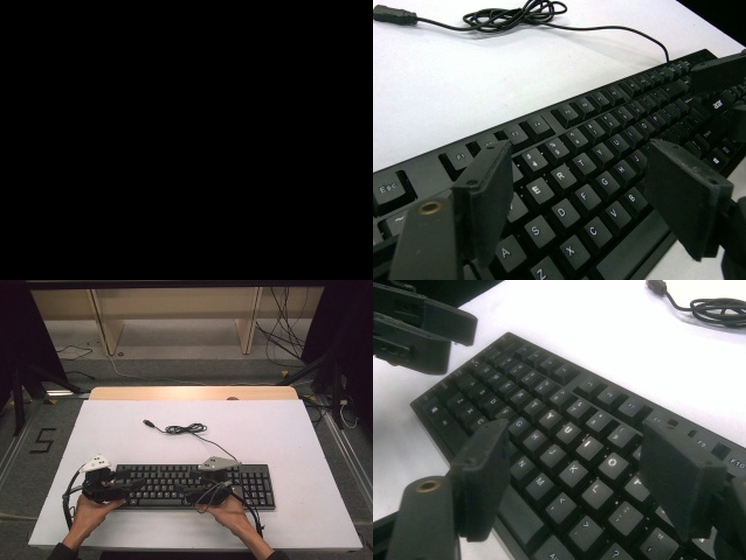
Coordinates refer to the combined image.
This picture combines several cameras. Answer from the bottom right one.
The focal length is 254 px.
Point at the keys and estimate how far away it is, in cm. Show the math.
Position in the image: (579, 449)
Opposite edges: (581, 455), (596, 440)
Size in pixels = √((596 − 581)² + (455 − 440)²) = 21 px
True size ≈ 1.3 cm
Depth = focal length × true size / size in pixels = 254 × 1.3 / 21 = 15.7 cm
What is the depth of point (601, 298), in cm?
31.5
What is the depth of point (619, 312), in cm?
28.7
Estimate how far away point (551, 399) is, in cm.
19.2
